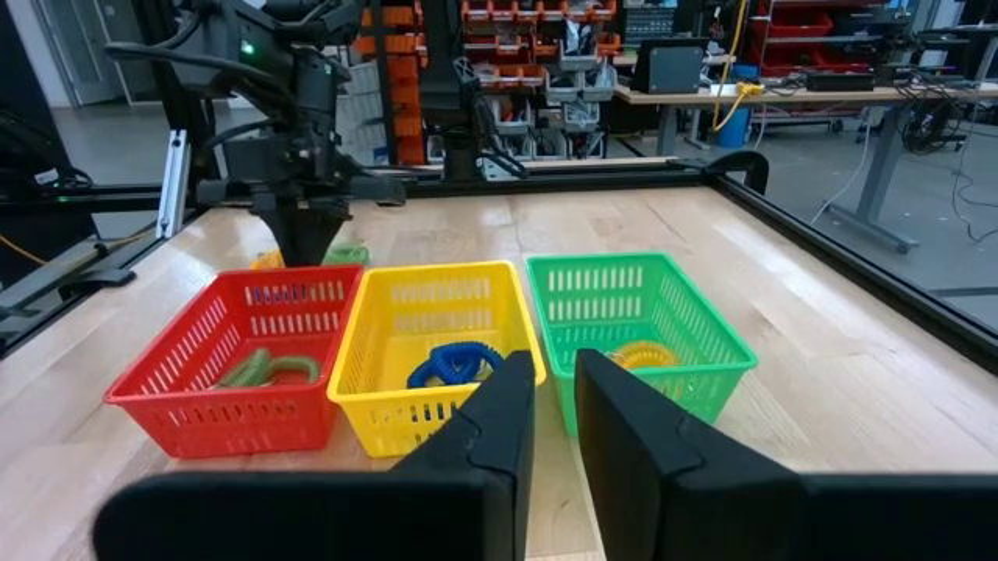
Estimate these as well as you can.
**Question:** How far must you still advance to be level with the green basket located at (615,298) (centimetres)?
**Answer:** 27.2

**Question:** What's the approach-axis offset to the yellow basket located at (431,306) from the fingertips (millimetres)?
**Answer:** 258

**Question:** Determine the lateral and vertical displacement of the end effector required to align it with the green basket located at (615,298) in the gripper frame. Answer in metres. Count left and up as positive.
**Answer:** [-0.076, -0.093]

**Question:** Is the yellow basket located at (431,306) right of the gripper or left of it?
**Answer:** left

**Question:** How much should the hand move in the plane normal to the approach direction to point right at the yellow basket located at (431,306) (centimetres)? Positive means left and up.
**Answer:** [6.6, -9.4]

